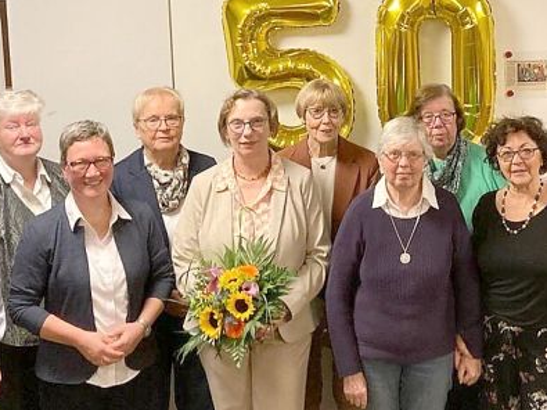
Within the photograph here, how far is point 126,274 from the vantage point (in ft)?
9.30

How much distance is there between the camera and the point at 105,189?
282 centimetres

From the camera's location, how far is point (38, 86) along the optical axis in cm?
423

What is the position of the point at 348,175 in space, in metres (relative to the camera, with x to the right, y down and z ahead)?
(0.27, -0.11, 3.21)

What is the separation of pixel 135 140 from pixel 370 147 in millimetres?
1080

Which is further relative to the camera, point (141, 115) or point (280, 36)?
point (280, 36)

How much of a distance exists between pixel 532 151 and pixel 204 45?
6.23 feet

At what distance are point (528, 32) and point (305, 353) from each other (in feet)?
6.34

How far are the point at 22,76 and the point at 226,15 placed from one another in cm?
97

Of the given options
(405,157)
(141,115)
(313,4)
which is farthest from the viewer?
(313,4)

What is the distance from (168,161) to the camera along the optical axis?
10.6 ft

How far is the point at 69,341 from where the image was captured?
2762 millimetres

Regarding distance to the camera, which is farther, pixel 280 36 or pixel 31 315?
pixel 280 36

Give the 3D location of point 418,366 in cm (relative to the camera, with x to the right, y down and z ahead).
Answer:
(46, 51, 278)

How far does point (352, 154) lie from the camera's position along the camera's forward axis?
326 centimetres

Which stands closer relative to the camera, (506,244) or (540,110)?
(506,244)

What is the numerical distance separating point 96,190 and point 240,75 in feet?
4.67

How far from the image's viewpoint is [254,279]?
2.71 m

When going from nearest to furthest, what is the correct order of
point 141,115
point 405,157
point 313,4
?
point 405,157, point 141,115, point 313,4

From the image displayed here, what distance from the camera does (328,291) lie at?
2.83 m

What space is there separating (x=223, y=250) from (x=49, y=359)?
614 millimetres

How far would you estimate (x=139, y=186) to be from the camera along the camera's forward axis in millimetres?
3185

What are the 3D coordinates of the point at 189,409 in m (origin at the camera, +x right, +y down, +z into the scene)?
(-0.31, 0.77, 3.44)
